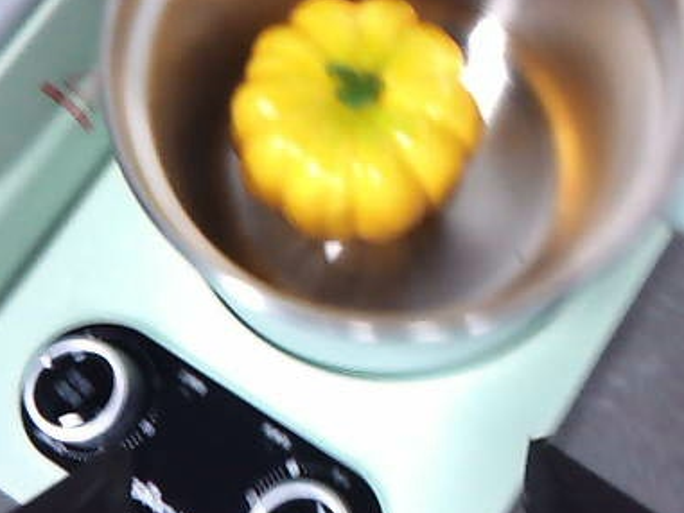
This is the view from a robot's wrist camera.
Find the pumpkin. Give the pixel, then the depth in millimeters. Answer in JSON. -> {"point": [356, 117], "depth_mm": 242}
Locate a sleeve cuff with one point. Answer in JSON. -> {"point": null}
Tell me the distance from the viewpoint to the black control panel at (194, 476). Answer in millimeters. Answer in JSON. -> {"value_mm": 263}
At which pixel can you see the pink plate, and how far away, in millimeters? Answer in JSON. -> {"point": null, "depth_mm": null}
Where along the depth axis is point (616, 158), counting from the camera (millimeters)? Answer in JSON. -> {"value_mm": 228}
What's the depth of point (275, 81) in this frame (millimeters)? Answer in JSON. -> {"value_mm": 246}
